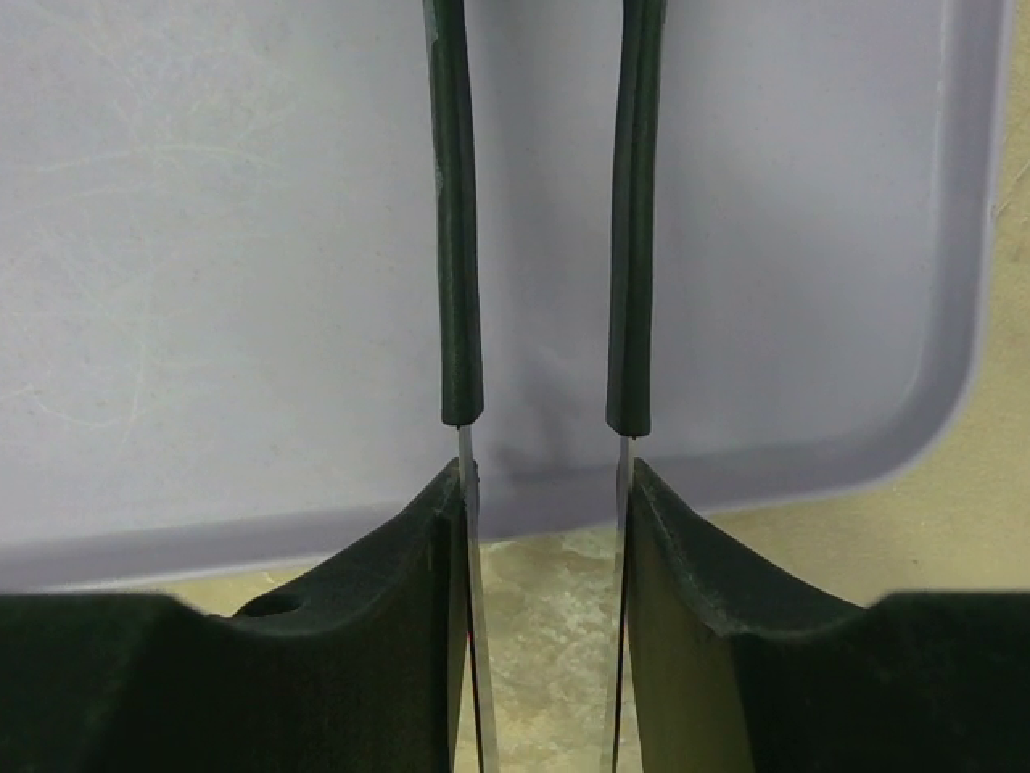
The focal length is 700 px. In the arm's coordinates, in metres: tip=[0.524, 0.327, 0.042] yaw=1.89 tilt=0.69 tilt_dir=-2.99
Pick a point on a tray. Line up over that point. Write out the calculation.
Tray: pixel (152, 318)
Where the gripper would land: (537, 445)
Offset right in the image: about -0.083 m
Offset up in the image: about 0.032 m
Image right, in the arm's axes = (cos(yaw), sin(yaw)) = (cos(1.89), sin(1.89)) = (-0.314, 0.949)
Image up, in the arm's axes = (-sin(yaw), cos(yaw)) = (-0.949, -0.314)
Move = offset right * image right + offset up * image up = -0.083 * (-0.314, 0.949) + 0.032 * (-0.949, -0.314) = (-0.004, -0.089) m
Goal = tip + move = (0.524, 0.327) + (-0.004, -0.089) = (0.520, 0.238) m
Distance to move = sqrt((-0.004)^2 + (-0.089)^2) = 0.089 m
Already lined up (within 0.02 m)? 0.089 >= 0.02, so no
